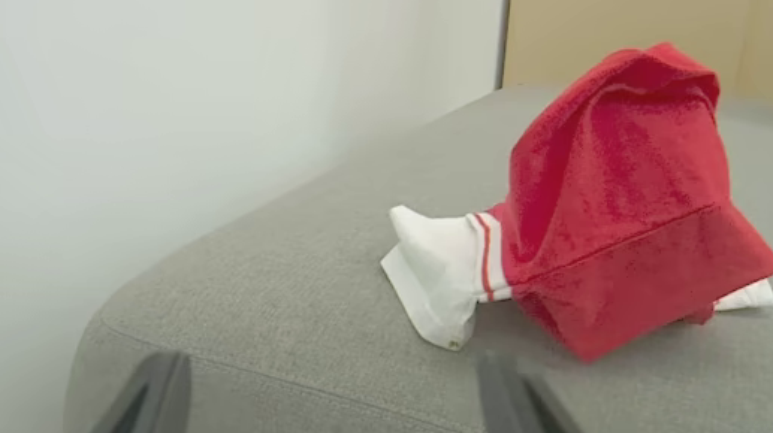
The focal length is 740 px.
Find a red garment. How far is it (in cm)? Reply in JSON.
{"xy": [621, 202], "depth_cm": 36.2}
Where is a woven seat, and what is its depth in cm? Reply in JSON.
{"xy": [737, 424], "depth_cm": 36.4}
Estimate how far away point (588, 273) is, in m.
0.37
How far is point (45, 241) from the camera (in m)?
0.71
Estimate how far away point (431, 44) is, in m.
1.42
